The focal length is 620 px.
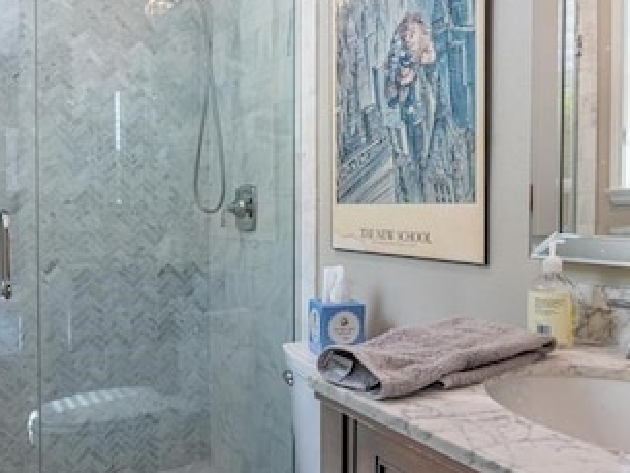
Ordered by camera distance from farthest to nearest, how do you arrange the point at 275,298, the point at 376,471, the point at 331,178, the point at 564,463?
the point at 275,298 → the point at 331,178 → the point at 376,471 → the point at 564,463

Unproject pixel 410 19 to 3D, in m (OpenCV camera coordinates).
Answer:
(0.22, -0.51, 1.43)

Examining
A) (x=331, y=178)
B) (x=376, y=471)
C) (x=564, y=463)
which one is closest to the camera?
(x=564, y=463)

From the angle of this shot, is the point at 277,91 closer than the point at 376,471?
No

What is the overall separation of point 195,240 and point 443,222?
4.33 ft

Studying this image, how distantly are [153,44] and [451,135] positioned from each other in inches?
57.7

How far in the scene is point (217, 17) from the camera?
2.34 metres

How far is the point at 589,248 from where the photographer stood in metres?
1.08

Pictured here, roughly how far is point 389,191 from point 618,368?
75 centimetres

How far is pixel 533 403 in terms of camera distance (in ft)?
3.01

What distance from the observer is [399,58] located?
1.47m

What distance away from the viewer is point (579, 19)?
1.10 metres

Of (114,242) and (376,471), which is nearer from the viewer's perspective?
(376,471)

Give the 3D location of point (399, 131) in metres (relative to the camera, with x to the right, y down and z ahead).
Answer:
(0.21, -0.26, 1.49)

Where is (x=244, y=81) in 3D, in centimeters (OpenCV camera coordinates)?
(-25, -56, 225)

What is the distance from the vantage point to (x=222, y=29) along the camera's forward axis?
233cm

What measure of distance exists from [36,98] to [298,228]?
104 cm

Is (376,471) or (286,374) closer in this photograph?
(376,471)

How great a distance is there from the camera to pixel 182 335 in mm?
2460

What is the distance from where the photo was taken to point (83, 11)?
7.40 ft

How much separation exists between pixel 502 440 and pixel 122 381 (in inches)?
78.5

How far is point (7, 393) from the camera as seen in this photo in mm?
2184

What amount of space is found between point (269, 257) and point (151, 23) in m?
1.01
